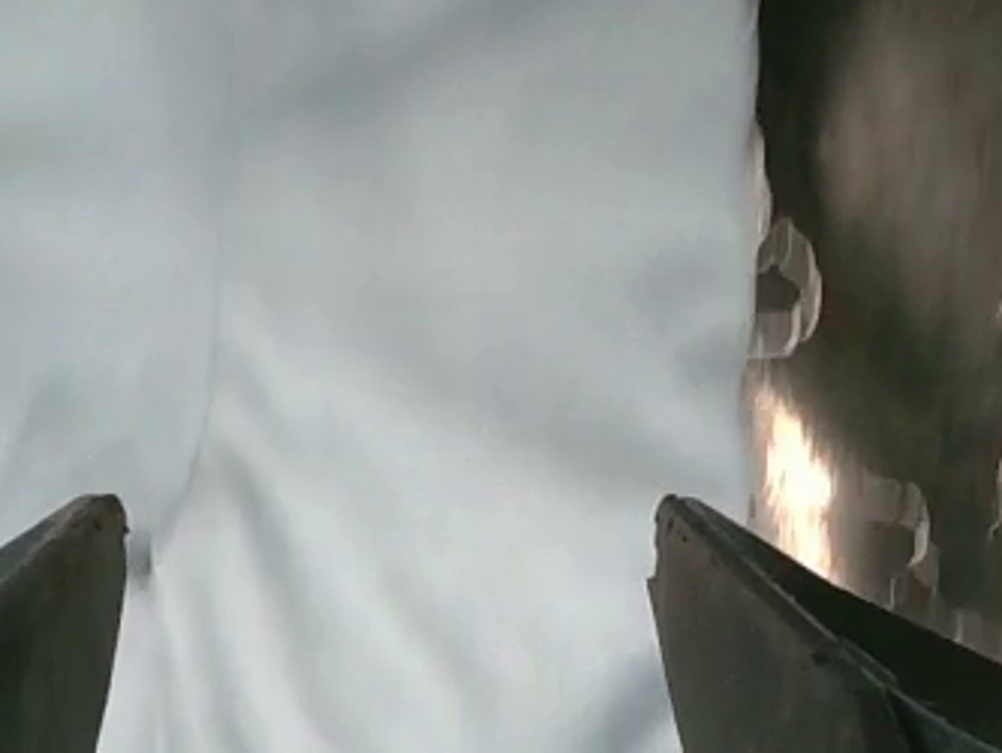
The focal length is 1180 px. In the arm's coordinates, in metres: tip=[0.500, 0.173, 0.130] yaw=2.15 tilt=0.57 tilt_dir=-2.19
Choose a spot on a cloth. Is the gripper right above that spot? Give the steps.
Cloth: at (176, 76)
Spot straight below the gripper: (512, 282)
Gap right in the picture ≈ -0.075 m
Gap up in the picture ≈ 0.043 m
Picture right, in the arm's axes = (cos(yaw), sin(yaw)) = (cos(2.15), sin(2.15)) = (-0.547, 0.837)
Picture up, in the arm's axes = (-sin(yaw), cos(yaw)) = (-0.837, -0.547)
Move = gap right × picture right + gap up × picture up = -0.075 × (-0.547, 0.837) + 0.043 × (-0.837, -0.547) = (0.005, -0.086) m
Target = tip + move = (0.500, 0.173) + (0.005, -0.086) = (0.505, 0.087) m
Distance to move = √(0.005² + (-0.086)²) = 0.086 m
Lined up (within 0.02 m)? 0.086 ≥ 0.02, so no
